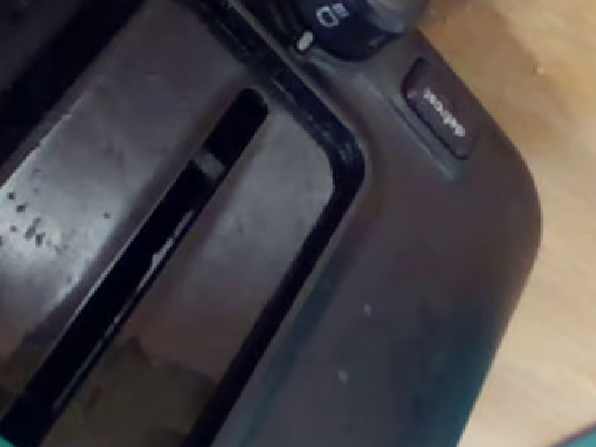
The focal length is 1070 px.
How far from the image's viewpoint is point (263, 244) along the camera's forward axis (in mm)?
254

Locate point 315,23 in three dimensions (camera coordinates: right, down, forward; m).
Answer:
(0.004, -0.049, 0.270)

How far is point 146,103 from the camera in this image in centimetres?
24.3

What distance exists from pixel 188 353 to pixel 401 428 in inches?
2.58

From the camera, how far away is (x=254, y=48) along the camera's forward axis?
0.265 metres

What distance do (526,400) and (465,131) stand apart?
0.692 ft

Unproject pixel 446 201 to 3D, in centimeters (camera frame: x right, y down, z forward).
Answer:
(4.1, -0.6, 29.6)

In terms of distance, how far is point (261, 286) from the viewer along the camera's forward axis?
0.251 m

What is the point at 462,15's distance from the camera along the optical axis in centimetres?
33.8

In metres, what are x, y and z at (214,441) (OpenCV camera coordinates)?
(-0.018, 0.046, 0.231)

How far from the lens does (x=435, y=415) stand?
0.282 metres

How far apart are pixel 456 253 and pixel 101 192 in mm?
107

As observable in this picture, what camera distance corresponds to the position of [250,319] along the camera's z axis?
0.247 m

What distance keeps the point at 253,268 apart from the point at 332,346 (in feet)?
0.090

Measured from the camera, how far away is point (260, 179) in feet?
0.847

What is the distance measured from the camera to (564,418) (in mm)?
476
